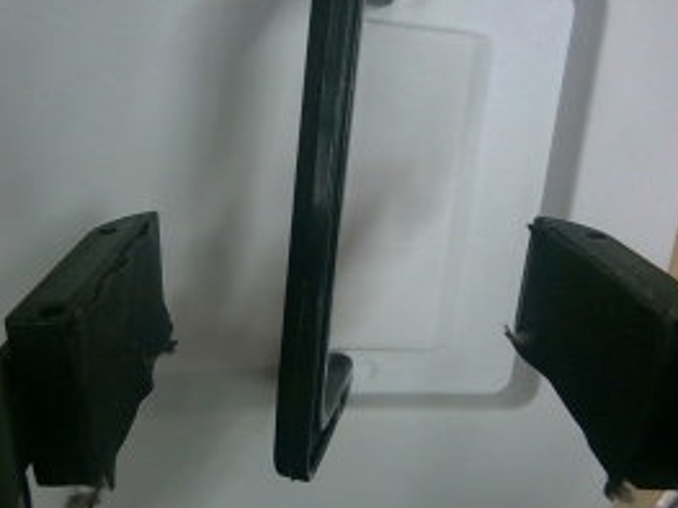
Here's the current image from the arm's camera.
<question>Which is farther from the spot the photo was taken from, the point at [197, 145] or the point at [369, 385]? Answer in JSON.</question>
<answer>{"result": "point at [369, 385]"}</answer>
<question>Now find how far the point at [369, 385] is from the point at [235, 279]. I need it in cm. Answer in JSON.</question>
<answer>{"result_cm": 4.8}</answer>
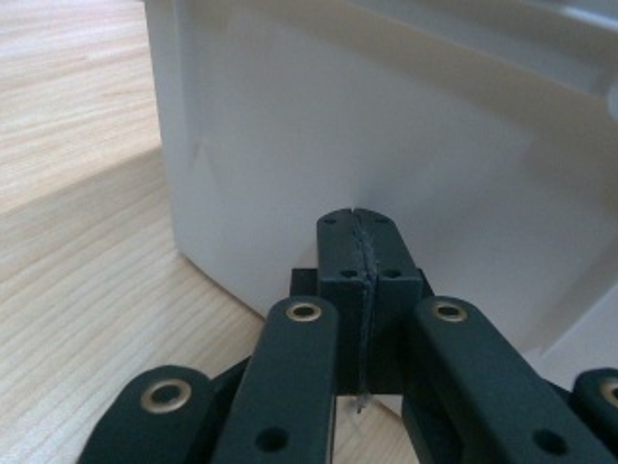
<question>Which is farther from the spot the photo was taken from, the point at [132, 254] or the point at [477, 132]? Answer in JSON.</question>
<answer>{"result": "point at [132, 254]"}</answer>
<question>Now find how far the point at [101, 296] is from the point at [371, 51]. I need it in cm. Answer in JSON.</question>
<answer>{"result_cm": 13.6}</answer>
